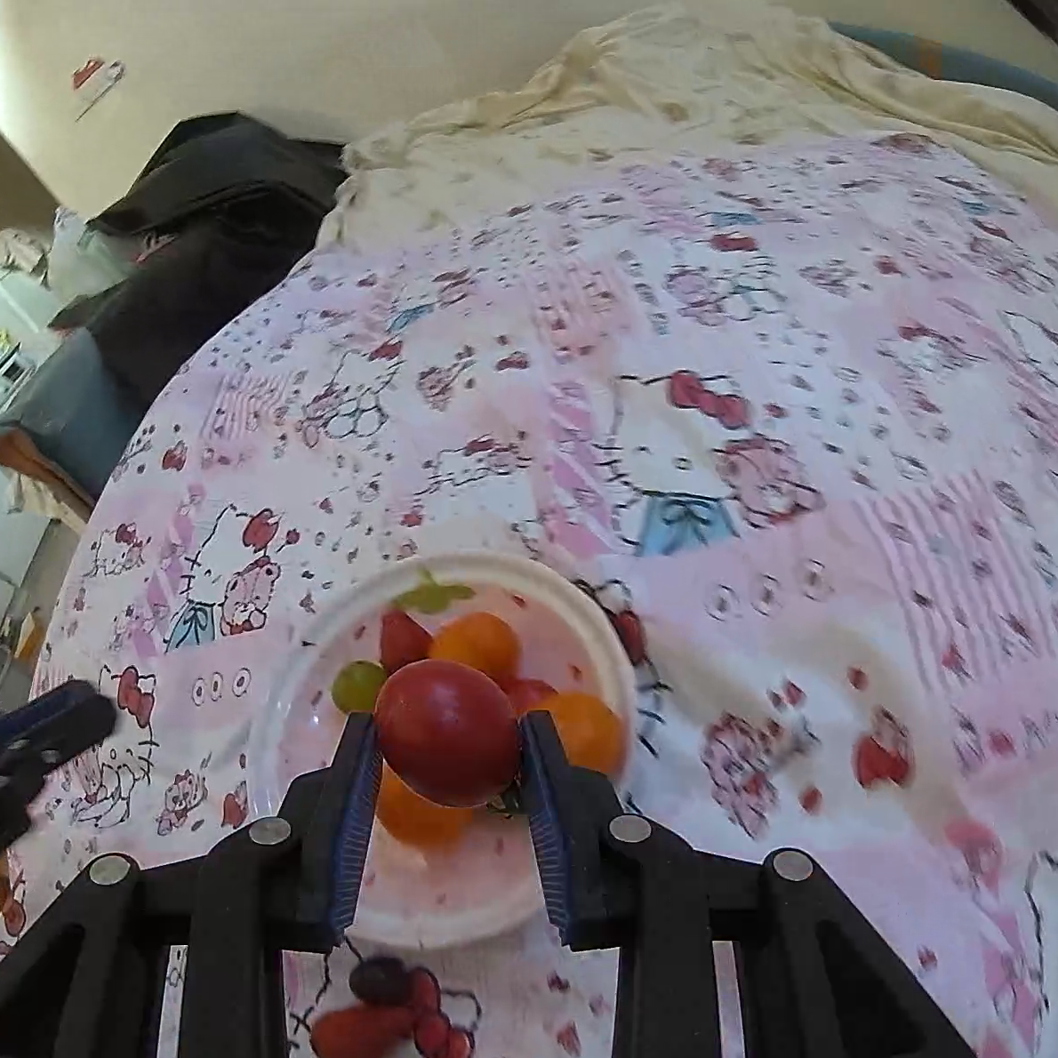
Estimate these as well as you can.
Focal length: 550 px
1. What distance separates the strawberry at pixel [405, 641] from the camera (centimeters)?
27.7
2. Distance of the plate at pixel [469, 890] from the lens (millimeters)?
212
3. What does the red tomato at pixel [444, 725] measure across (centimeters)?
3.0
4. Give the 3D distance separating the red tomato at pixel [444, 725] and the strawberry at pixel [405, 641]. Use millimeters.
167
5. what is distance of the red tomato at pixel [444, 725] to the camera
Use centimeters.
11.1
